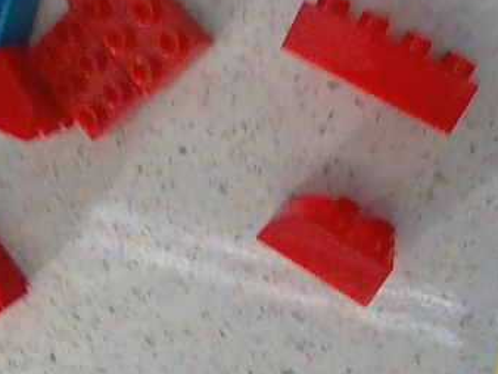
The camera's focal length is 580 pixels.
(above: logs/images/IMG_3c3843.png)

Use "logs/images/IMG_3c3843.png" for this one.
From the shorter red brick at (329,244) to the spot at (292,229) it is 1.5 centimetres.
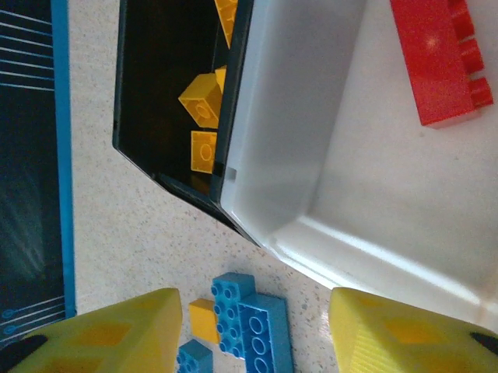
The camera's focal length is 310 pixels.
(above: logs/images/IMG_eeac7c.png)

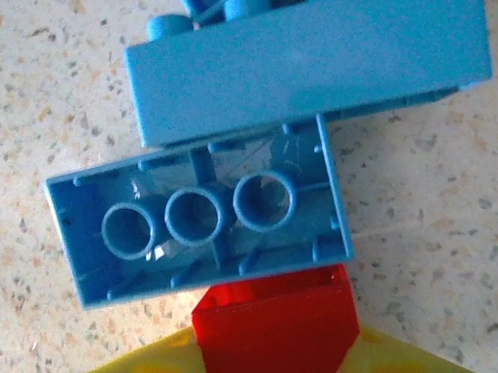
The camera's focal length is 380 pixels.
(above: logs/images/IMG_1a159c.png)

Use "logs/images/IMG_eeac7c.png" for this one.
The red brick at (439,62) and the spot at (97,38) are 41.0 centimetres apart.
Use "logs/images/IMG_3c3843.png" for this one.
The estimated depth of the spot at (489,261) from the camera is 23.1 centimetres.
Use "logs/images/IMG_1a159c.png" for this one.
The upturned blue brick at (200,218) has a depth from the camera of 9.2 centimetres.
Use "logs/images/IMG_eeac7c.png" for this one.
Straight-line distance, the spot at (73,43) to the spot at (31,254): 41.2 centimetres.
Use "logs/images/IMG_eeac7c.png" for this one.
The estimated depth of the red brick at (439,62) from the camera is 13.8 centimetres.
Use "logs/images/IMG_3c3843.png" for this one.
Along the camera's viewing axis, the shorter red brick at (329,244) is 21.2 centimetres out.
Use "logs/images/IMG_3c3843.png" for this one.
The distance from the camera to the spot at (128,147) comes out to 25.8 centimetres.
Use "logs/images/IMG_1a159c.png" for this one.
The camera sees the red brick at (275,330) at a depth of 7.2 centimetres.
